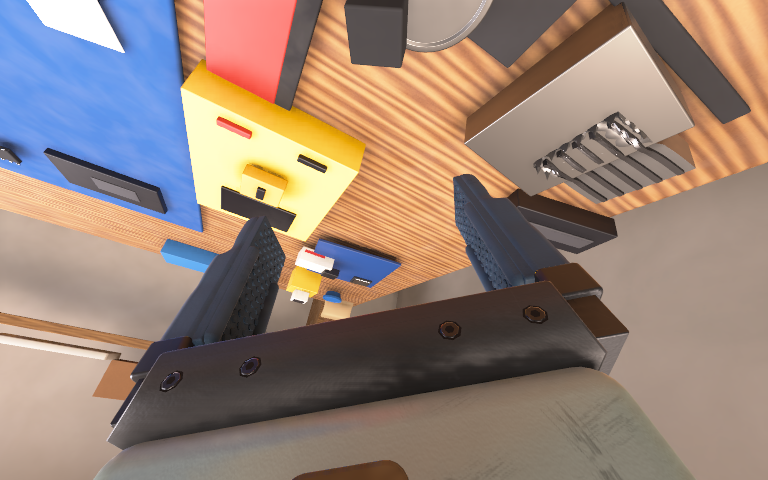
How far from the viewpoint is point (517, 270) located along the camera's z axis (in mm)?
85

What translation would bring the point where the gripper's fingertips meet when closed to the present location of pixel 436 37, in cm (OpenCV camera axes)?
(5.2, -14.8, 7.5)

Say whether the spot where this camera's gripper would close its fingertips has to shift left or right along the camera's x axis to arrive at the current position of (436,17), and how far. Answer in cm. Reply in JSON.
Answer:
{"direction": "right", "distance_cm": 4.9}

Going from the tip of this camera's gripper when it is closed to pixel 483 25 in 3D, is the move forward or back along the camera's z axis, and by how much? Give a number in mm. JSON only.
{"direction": "forward", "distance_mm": 105}

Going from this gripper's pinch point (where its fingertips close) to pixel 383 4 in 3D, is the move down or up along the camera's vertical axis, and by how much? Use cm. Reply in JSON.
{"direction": "up", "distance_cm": 14.3}

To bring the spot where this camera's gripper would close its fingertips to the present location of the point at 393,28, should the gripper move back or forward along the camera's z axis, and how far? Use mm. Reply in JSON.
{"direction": "forward", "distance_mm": 45}

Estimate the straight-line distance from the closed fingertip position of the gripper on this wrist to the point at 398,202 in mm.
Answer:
397

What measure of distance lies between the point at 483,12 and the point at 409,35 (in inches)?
2.20

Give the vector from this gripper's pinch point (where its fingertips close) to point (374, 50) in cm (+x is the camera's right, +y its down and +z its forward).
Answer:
(0.3, -12.8, 6.0)

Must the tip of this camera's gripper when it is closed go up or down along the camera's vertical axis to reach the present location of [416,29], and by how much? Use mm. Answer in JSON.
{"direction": "up", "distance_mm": 153}

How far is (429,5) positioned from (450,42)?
0.099ft

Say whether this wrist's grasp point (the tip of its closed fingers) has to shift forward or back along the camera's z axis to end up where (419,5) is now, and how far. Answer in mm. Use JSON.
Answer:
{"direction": "forward", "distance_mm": 58}

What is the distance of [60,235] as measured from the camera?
1.79 metres

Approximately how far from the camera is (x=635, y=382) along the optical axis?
1.01 metres

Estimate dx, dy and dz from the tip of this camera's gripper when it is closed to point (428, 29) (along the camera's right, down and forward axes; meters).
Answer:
(0.045, -0.152, 0.071)

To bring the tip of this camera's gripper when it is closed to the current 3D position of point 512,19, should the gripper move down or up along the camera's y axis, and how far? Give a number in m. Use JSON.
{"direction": "up", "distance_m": 0.179}

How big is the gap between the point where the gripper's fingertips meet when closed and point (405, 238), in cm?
52.0

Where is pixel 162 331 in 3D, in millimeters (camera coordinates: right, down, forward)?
(-1426, 589, 1869)

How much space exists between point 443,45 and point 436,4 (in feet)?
0.09

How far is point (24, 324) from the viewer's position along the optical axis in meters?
1.19
